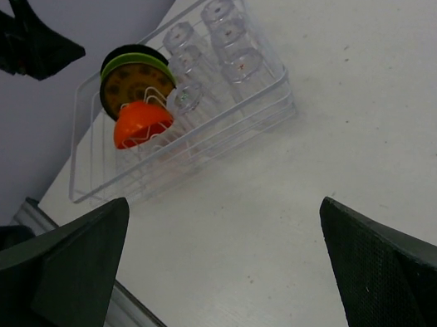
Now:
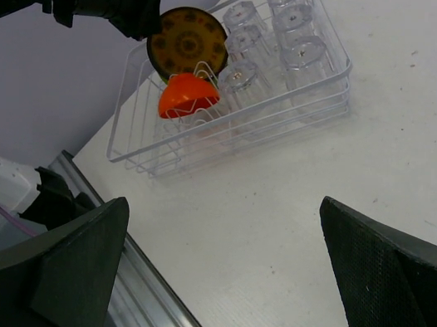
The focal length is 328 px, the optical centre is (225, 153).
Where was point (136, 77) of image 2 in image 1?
[88, 113]
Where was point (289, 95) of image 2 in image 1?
[237, 107]
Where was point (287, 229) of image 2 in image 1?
[258, 237]
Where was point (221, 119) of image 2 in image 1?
[178, 140]
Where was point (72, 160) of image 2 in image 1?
[38, 206]
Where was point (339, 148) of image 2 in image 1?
[293, 150]
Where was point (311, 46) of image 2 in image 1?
[248, 58]
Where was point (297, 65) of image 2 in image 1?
[239, 79]
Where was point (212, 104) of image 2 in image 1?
[166, 128]
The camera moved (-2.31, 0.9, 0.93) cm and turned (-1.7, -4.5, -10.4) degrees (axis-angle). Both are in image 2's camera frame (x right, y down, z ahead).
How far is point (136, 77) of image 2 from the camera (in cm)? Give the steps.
Match in image 1: (88, 113)
Lens distortion: small
Corrected for the turn = (88, 113) rotated by (1.7, 4.5, 10.4) degrees = (127, 83)
Shift in x = 127 - 136 = -9 px, too small to triangulate
Depth by eye ≈ 85.8 cm
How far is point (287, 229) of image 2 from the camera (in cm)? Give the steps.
Match in image 1: (258, 237)
Lens distortion: small
Corrected for the turn = (258, 237) rotated by (1.7, 4.5, 10.4) degrees = (269, 234)
Shift in x = 269 - 287 = -18 px
Pixels from centre = 269 - 225 = 44 px
Depth = (focal length * move right - pixels from centre * move ahead) / shift = (328 * (-2.31) - 44 * 0.93) / (-18) = (-757.68 - 40.92) / (-18) = -798.6 / (-18) = 44.4 cm
